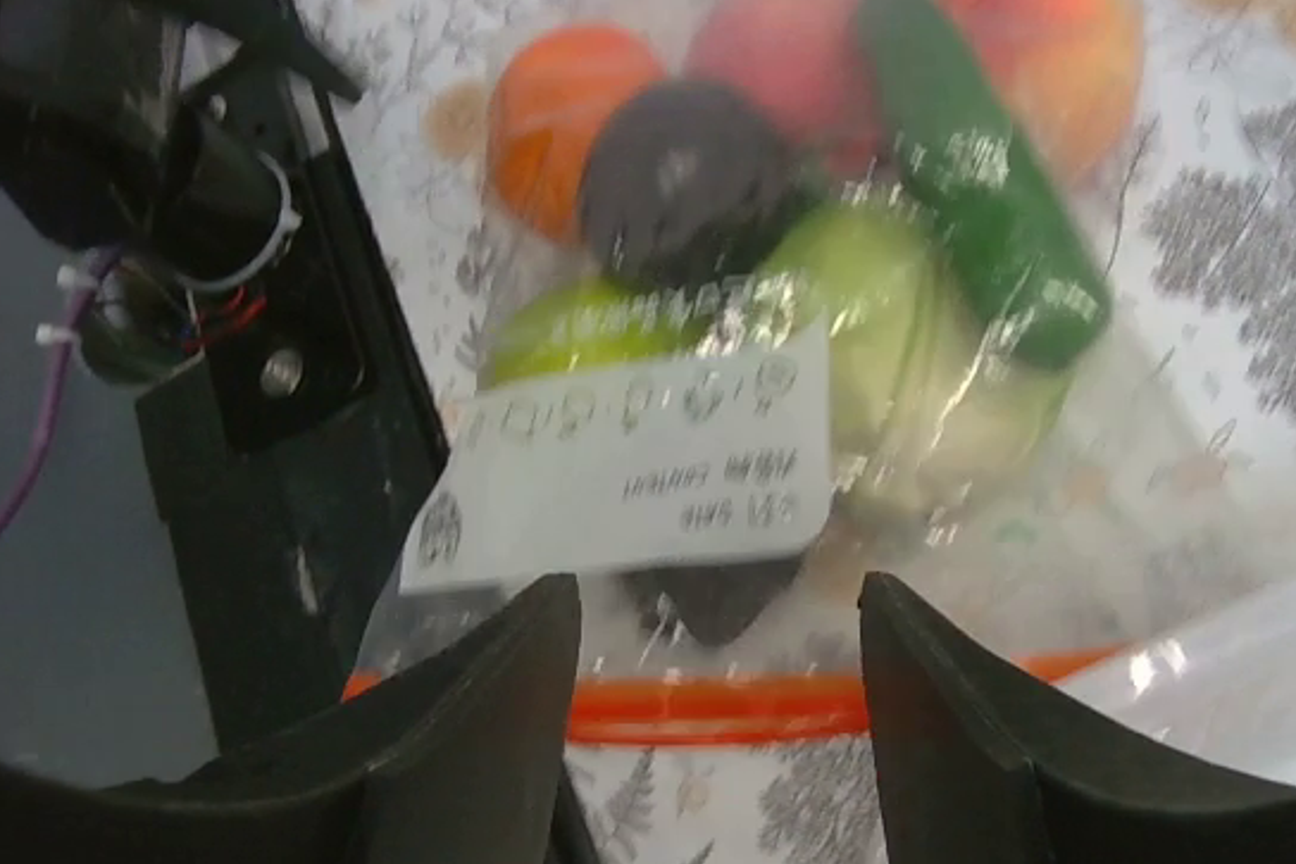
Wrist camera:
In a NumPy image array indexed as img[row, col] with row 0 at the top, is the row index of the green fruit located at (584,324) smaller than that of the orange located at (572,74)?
no
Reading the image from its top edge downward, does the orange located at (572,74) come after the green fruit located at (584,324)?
no
